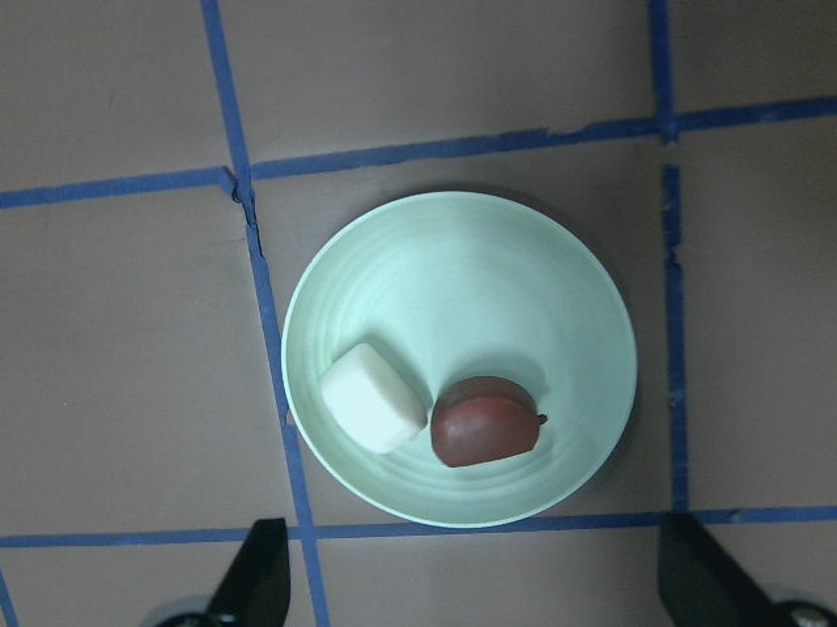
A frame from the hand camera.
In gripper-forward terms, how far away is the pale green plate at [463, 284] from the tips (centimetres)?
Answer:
about 20.0 centimetres
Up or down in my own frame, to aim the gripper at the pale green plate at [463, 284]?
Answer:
up
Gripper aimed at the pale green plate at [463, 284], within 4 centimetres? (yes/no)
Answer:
no
